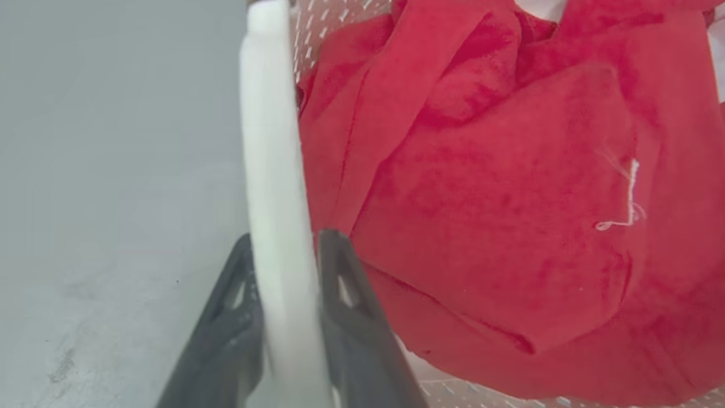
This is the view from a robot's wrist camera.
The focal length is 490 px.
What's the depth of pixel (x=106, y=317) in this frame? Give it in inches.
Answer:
9.9
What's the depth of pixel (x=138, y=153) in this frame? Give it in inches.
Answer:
10.2
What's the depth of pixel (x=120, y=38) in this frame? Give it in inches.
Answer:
10.2
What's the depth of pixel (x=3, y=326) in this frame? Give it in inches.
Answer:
9.6
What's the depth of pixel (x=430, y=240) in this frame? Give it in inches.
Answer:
8.3
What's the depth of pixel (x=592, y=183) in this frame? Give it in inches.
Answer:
7.9
